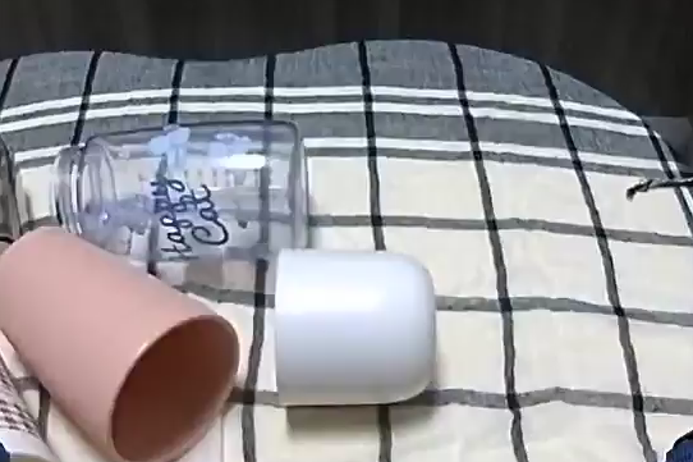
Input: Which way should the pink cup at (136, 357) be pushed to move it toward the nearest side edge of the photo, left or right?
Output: left
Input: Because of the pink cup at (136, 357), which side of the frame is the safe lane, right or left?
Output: right
